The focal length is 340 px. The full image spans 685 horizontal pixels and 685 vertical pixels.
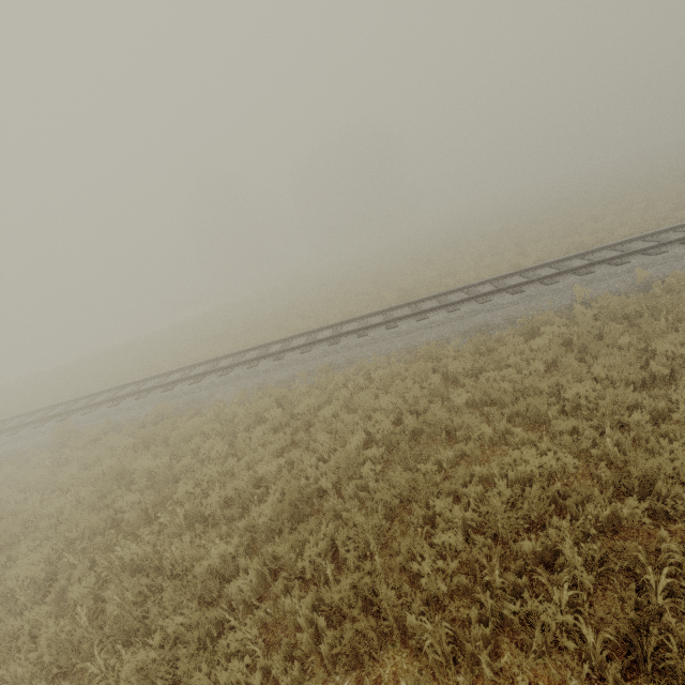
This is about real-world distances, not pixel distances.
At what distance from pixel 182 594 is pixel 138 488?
4653 mm

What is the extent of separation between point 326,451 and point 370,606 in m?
3.14

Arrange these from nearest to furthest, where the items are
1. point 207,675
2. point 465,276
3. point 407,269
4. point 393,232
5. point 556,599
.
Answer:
point 556,599
point 207,675
point 465,276
point 407,269
point 393,232

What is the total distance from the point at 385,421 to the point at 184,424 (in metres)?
6.95

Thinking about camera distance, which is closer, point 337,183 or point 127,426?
point 127,426

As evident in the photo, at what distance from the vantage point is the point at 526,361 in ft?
27.6

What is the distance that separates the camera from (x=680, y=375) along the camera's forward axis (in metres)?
6.25

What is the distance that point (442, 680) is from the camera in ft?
11.6

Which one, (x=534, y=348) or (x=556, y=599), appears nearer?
(x=556, y=599)

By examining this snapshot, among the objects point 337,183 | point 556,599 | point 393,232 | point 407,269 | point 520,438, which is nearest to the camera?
point 556,599

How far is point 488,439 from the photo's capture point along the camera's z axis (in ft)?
21.3

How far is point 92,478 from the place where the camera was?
9.05 meters

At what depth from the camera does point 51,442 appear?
1180cm

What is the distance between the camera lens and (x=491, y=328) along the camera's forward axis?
10.2m

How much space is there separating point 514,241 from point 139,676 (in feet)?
73.5

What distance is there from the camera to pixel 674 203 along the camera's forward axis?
18156 mm

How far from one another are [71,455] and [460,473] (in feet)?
41.2

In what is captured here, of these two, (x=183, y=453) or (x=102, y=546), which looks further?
(x=183, y=453)

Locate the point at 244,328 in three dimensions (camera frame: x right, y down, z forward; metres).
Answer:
(-6.15, -0.91, 21.50)

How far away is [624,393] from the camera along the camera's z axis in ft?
20.0
